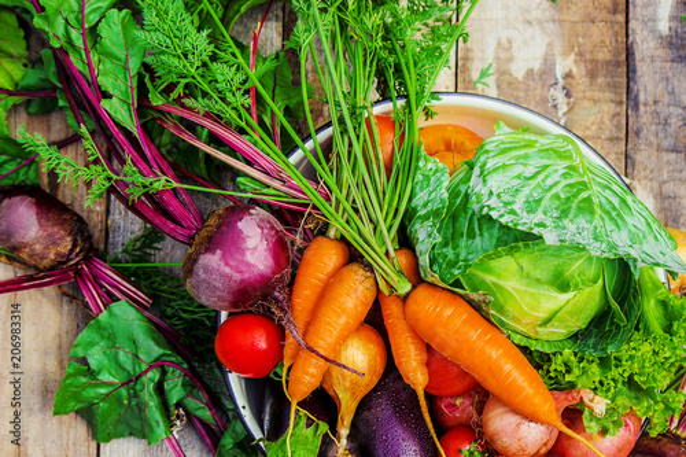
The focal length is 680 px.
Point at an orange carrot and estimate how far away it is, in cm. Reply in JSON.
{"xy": [409, 339], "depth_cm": 47.7}
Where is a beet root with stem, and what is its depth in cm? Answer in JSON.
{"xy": [238, 258], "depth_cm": 46.4}
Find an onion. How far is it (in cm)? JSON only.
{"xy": [350, 383], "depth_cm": 46.8}
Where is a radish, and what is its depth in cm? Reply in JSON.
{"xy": [460, 408], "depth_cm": 49.1}
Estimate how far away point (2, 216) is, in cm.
51.1
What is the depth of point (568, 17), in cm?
57.0
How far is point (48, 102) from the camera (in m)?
0.54
